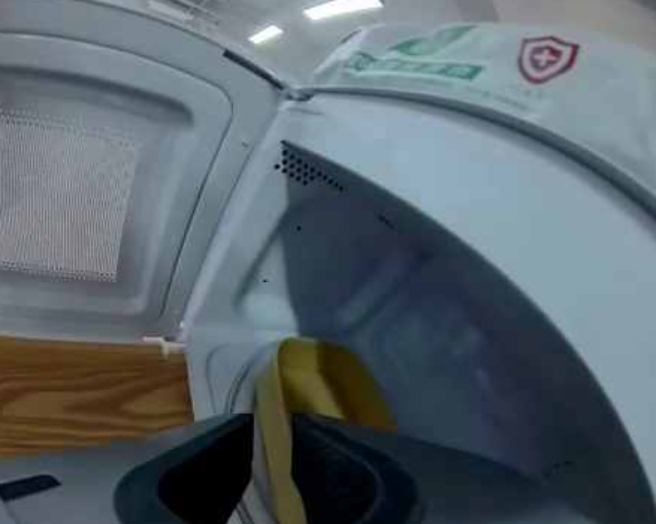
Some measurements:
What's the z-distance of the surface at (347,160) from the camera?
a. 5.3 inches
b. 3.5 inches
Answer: b
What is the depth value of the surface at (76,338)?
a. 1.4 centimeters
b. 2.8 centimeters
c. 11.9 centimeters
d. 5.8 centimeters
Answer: c
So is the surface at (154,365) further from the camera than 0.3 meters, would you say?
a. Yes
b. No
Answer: b
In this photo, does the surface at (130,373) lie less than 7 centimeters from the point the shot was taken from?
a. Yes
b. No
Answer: b
